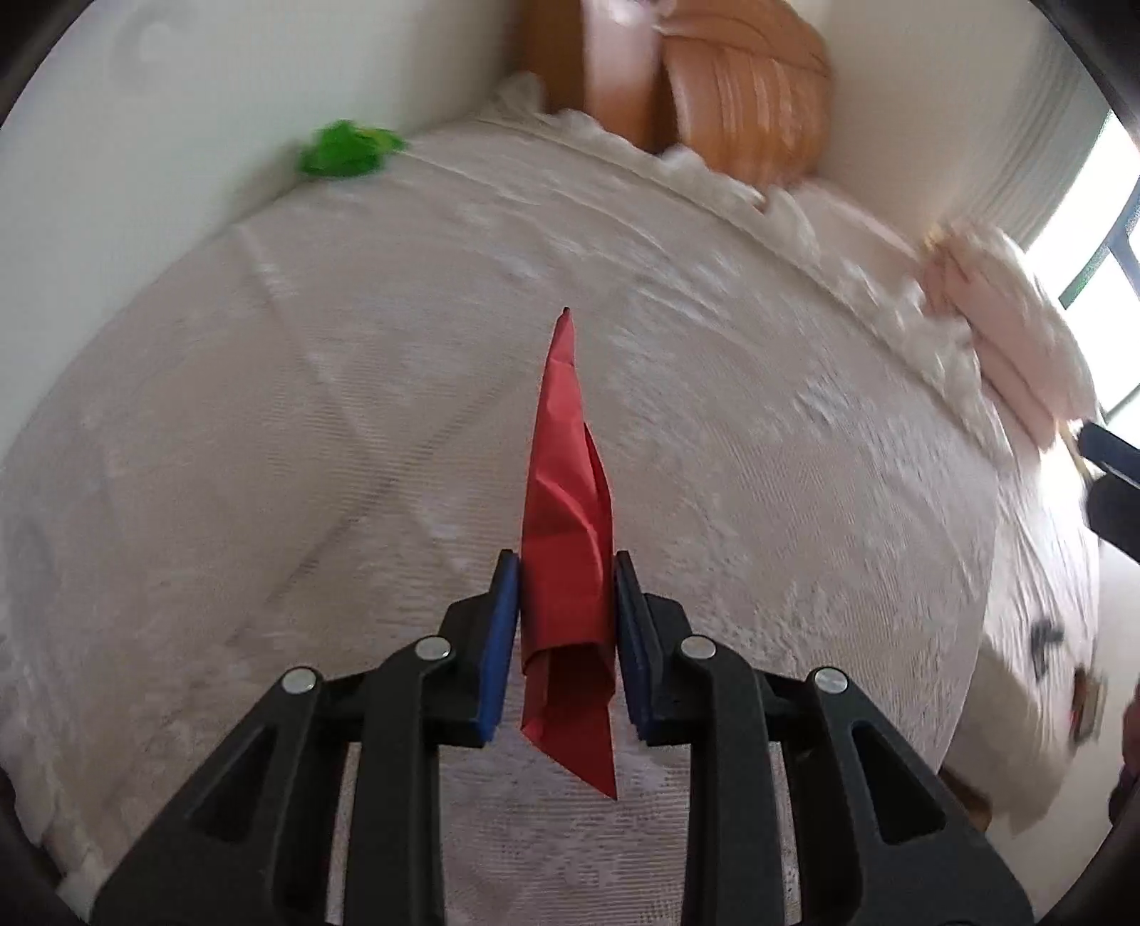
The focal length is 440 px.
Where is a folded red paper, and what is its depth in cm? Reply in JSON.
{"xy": [566, 513], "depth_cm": 11.9}
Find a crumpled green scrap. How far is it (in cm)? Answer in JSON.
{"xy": [345, 145], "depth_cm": 23.9}
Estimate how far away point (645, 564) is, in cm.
15.9
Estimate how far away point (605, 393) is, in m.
0.191
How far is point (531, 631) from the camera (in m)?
0.101
